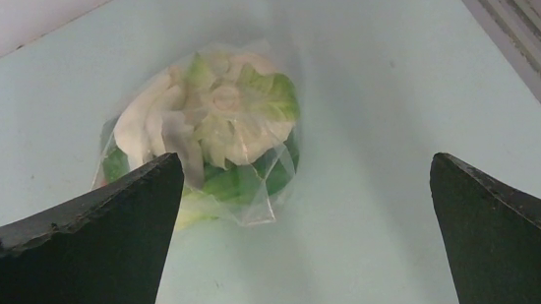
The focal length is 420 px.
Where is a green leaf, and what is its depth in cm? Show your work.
Location: (270, 88)
Edges: (239, 86), (297, 103)
Apparent span = √((297 - 239)² + (103 - 86)²) = 60 px
True span ≈ 5.7 cm
Depth = focal length × true span / apparent span = 420 × 5.7 / 60 = 39.9 cm
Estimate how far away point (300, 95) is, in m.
0.48
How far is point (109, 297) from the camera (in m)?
0.10
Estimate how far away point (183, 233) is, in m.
0.45
